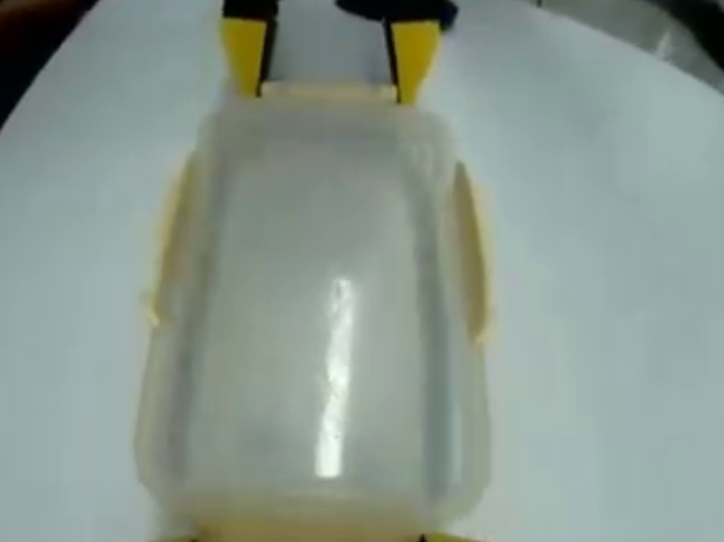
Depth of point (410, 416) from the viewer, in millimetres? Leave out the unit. 163
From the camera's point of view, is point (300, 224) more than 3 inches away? yes
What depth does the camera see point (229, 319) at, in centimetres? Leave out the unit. 16
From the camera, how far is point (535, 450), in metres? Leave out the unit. 0.17
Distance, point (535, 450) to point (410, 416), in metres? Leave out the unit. 0.06
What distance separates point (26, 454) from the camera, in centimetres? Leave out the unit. 13
